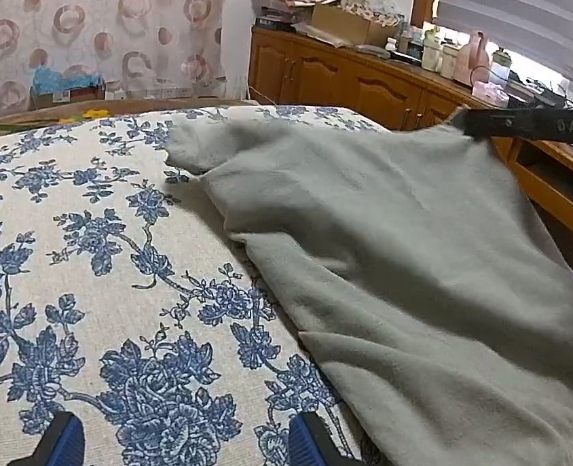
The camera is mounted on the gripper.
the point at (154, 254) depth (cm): 19.6
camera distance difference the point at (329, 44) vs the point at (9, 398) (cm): 159.6
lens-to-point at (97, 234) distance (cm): 20.0
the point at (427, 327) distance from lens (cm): 18.5
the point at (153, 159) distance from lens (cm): 28.6
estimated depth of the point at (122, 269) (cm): 18.1
